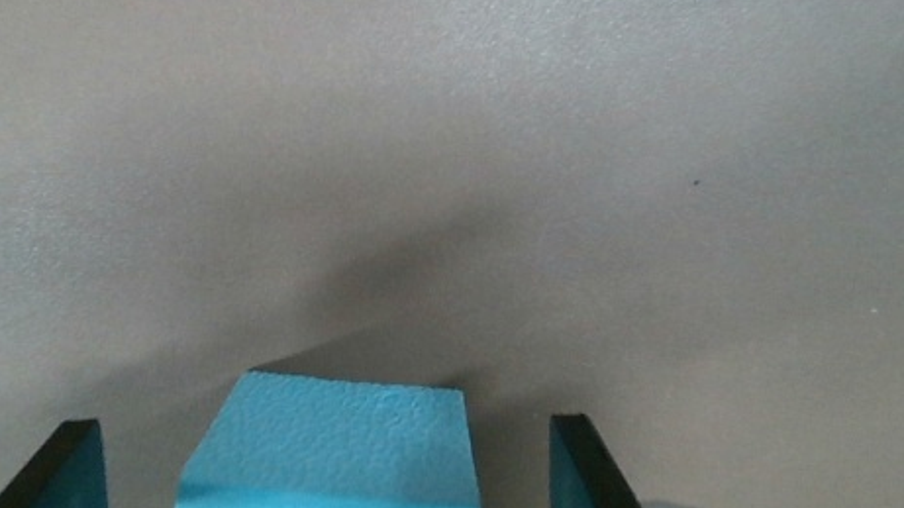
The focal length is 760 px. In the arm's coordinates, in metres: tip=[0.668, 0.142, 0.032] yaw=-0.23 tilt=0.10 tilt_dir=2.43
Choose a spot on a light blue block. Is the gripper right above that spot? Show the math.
Light blue block: at (328, 495)
Spot straight below the gripper: (329, 426)
Error right in the image ≈ 0.003 m
Error up in the image ≈ -0.001 m
Image right, in the arm's axes = (cos(yaw), sin(yaw)) = (cos(-0.23), sin(-0.23)) = (0.974, -0.228)
Image up, in the arm's axes = (-sin(yaw), cos(yaw)) = (0.228, 0.974)
Move = error right * image right + error up * image up = 0.003 * (0.974, -0.228) + (-0.001) * (0.228, 0.974) = (0.003, -0.002) m
New position = tip + move = (0.668, 0.142) + (0.003, -0.002) = (0.671, 0.140) m
Distance to move = sqrt(0.003^2 + (-0.002)^2) = 0.004 m
Lined up (within 0.02 m)? 0.004 < 0.02, so yes
